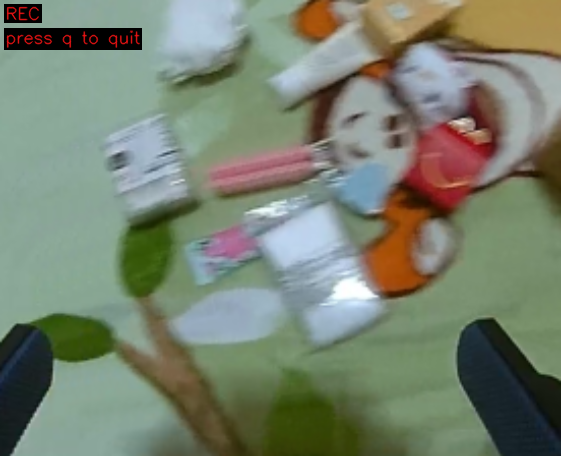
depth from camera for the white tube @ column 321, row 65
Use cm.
Approximately 39.0 cm.
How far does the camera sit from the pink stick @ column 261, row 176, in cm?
The depth is 38.1 cm.
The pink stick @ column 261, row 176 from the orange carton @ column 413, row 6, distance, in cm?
I get 19.3 cm.
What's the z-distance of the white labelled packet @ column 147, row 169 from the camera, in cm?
The camera is 36.9 cm from the white labelled packet @ column 147, row 169.
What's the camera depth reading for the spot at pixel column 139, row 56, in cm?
Somewhere near 41.9 cm.
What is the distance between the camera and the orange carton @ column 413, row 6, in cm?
Approximately 36.9 cm.
